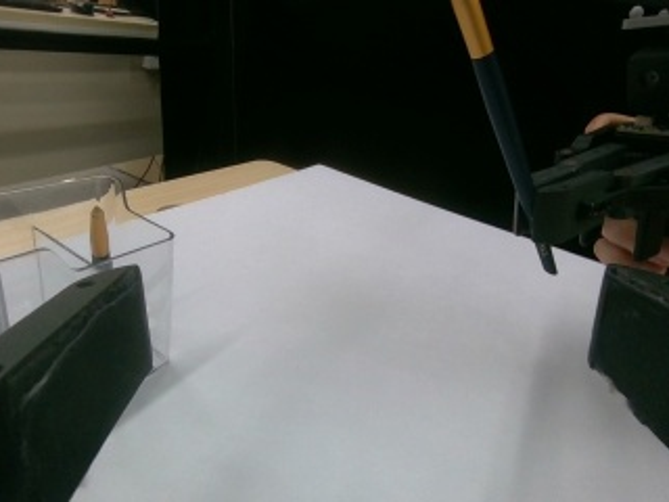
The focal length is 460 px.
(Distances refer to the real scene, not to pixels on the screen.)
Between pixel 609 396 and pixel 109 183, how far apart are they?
353 millimetres

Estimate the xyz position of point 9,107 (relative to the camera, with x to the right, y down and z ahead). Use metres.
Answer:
(-0.964, -0.425, 1.313)

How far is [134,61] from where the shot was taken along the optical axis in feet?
5.300

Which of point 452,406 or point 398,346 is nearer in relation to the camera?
point 452,406

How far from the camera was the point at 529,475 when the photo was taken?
0.247 m

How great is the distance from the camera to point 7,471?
53mm

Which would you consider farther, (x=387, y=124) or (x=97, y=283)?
(x=387, y=124)

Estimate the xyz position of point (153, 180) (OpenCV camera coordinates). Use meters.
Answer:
(-0.845, -0.328, 2.096)

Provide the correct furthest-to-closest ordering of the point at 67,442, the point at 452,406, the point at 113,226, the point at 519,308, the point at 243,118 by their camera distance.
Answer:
the point at 243,118 → the point at 519,308 → the point at 452,406 → the point at 113,226 → the point at 67,442

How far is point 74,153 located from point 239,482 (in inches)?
65.01

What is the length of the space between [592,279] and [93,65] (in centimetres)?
160.9

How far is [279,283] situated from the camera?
372mm

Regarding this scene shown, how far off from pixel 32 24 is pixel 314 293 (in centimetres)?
138.7

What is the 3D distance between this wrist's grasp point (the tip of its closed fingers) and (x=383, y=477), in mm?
158

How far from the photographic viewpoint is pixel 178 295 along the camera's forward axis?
33.1cm

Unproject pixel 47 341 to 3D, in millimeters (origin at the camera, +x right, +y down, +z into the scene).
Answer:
(-39, 12, 60)

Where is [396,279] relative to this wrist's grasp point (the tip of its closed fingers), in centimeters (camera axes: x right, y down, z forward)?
(4.8, 1.8, 29.7)

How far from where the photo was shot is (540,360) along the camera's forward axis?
342mm

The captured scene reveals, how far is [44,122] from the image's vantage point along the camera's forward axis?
1.420 metres

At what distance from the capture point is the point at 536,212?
0.180m

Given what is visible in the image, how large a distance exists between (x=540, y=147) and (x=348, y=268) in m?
0.906

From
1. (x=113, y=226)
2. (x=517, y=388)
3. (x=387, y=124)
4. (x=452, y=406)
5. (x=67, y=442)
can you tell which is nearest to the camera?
(x=67, y=442)

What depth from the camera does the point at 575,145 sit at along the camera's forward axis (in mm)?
237

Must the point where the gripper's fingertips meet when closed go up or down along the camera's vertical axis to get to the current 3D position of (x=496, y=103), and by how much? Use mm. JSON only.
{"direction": "up", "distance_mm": 58}

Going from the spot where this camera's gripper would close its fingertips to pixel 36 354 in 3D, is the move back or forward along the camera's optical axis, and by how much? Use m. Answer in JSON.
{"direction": "back", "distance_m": 0.056}

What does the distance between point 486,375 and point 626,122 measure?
0.586 feet

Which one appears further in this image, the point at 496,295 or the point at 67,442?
the point at 496,295
